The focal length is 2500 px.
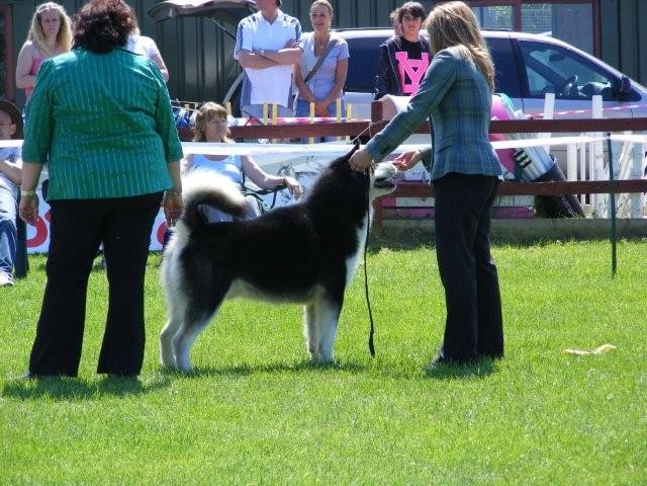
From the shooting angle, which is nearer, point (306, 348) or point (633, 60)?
point (306, 348)

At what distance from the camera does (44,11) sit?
831 inches

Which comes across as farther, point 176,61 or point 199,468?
point 176,61

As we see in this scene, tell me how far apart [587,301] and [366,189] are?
13.9 feet

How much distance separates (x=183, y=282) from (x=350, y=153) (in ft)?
4.07

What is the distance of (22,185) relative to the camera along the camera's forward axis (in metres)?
12.9

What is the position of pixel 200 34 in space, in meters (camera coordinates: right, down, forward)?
(-1.80, -3.04, 36.69)

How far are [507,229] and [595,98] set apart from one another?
332cm

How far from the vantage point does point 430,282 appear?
20156 millimetres

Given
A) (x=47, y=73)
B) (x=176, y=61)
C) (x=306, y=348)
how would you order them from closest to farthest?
(x=47, y=73) < (x=306, y=348) < (x=176, y=61)

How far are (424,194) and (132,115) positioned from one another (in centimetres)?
1218

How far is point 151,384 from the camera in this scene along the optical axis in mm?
13078

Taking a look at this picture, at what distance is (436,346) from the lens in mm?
15320

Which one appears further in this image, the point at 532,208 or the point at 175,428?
the point at 532,208

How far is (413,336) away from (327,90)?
32.2ft

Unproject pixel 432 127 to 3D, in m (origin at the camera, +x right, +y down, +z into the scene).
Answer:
(0.61, -0.65, 14.00)

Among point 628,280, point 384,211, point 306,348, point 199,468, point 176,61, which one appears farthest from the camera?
point 176,61

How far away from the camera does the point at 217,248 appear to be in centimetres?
1381

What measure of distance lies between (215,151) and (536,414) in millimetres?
8495

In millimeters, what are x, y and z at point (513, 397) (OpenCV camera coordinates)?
(908, 738, 11992)

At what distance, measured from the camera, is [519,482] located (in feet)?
30.2

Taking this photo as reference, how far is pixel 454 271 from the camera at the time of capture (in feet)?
45.0

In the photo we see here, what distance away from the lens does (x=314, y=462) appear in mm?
9875
